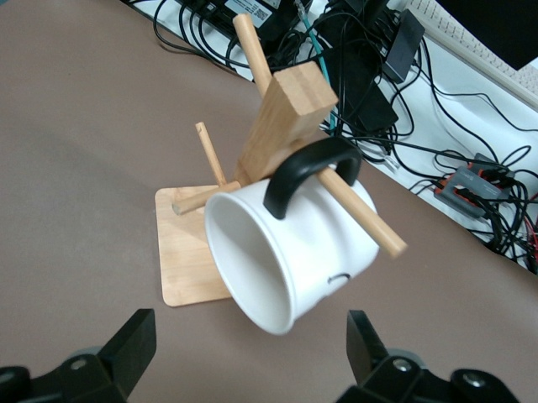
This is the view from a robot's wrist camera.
For the cup, what's the left/right correction for the gripper in millimetres?
19 millimeters to the right
From the tips of the fingers, how far forward along the approach axis is the cup in millimetres?
14 millimeters
